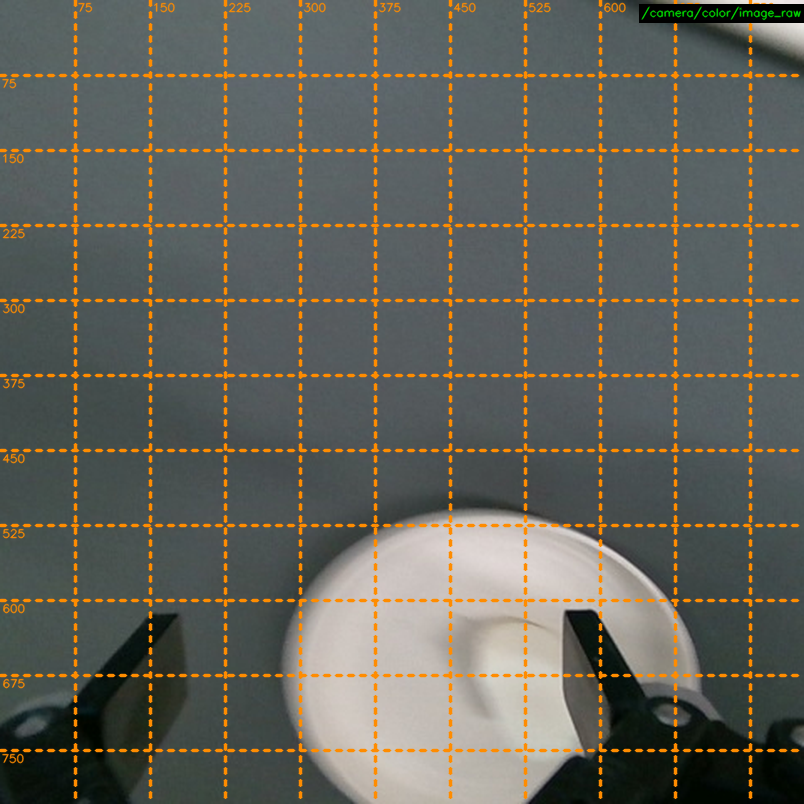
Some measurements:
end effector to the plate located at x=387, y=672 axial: 17.2 centimeters
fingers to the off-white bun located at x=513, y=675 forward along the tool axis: 17.0 centimeters
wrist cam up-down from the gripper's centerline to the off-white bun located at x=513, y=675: Down by 9.4 centimeters
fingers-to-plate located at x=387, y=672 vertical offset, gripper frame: Down by 9.3 centimeters
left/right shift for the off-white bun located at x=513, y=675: Right by 6.1 centimeters
